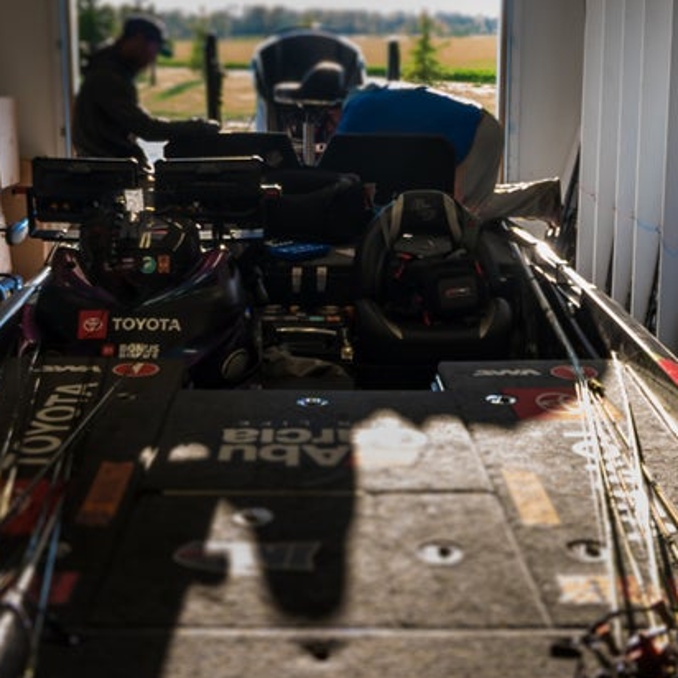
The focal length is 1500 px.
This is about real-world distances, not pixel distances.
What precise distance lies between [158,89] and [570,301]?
6.67 metres

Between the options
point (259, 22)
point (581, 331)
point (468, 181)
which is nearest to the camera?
point (581, 331)

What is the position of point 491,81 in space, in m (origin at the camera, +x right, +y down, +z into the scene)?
(1.01, -1.71, 10.08)

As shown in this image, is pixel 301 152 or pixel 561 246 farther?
pixel 561 246

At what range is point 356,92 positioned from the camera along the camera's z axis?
639 centimetres

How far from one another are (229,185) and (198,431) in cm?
172

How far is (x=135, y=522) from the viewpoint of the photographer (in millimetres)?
1600

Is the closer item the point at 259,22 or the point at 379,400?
the point at 379,400

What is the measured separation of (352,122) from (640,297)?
1940 millimetres

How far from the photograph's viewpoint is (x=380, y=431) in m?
1.97

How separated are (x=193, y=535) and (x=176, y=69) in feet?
27.4

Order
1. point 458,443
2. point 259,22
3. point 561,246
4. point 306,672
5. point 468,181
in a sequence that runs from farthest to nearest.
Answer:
1. point 259,22
2. point 561,246
3. point 468,181
4. point 458,443
5. point 306,672

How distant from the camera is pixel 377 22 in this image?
414 inches

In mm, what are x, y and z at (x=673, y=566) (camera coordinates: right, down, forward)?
(368, 251, 1652)

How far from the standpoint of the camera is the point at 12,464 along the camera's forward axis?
1721 millimetres

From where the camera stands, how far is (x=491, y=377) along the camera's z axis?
94.9 inches

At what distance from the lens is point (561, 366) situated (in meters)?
2.56

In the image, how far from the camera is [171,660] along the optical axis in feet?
4.45

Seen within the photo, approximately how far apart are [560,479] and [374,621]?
19.1 inches

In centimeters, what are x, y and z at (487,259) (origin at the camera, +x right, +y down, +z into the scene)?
(42, -22, 424)

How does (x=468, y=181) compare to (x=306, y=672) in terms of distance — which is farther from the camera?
(x=468, y=181)

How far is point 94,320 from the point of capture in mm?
3296

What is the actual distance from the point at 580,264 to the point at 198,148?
4585 mm
